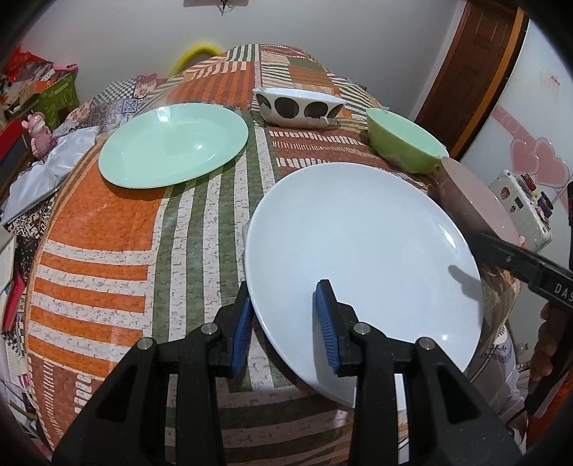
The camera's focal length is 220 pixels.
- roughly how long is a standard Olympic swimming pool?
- An Olympic swimming pool is 50 metres long.
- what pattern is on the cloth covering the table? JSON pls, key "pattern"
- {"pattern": "stripes"}
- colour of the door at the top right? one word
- Brown
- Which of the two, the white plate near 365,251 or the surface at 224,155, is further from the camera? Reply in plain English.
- Of the white plate near 365,251 and the surface at 224,155, the more distant from the viewpoint is the surface at 224,155.
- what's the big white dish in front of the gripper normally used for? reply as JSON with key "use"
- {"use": "serving or holding food"}
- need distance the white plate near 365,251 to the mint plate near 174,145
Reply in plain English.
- Going straight from the white plate near 365,251 to the mint plate near 174,145 covers 22.9 centimeters.
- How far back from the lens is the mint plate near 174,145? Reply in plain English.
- The range from the camera to the mint plate near 174,145 is 21.7 centimeters.
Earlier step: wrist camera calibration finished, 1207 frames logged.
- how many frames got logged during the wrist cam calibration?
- 1207 frames
